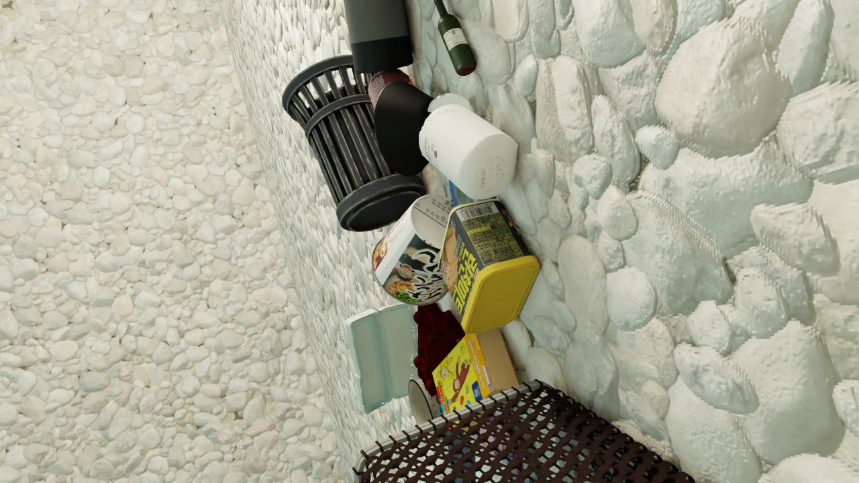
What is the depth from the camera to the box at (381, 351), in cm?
115.7
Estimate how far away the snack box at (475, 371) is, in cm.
81.6
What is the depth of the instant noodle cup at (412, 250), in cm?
84.1
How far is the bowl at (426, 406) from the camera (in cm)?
106.1
